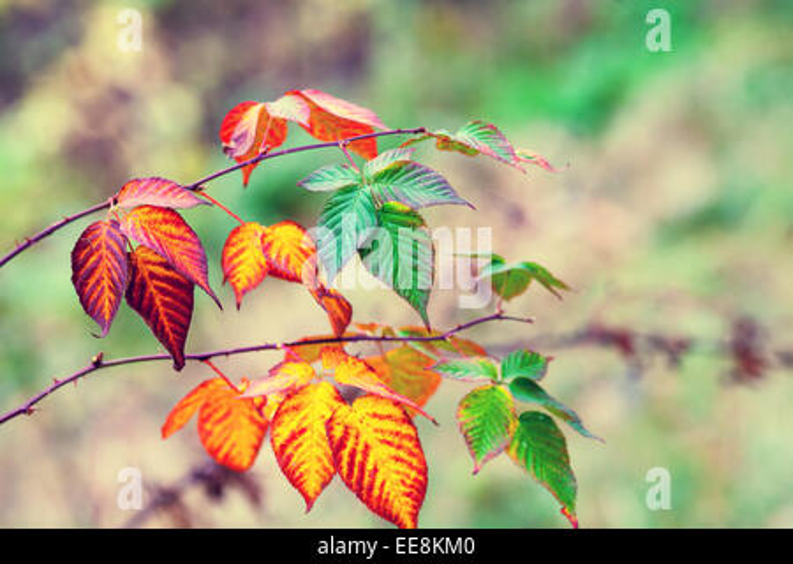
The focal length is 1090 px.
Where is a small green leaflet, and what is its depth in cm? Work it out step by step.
Location: (402, 256)
Opposite edges: (386, 203), (425, 325)
Size in the image = √((425 - 386)² + (325 - 203)²) = 128 px
Physical size ≈ 5.1 cm
Distance = focal length · physical size / size in the image = 1090 · 5.1 / 128 = 43.4 cm
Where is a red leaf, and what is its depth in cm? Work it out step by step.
Location: (379, 457)
Opposite edges: (355, 402), (413, 527)
Size in the image = √((413 - 355)² + (527 - 402)²) = 138 px
Physical size ≈ 5.7 cm
Distance = focal length · physical size / size in the image = 1090 · 5.7 / 138 = 45.0 cm
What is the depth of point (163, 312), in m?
0.444
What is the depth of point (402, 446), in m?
0.452
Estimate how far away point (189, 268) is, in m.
0.435
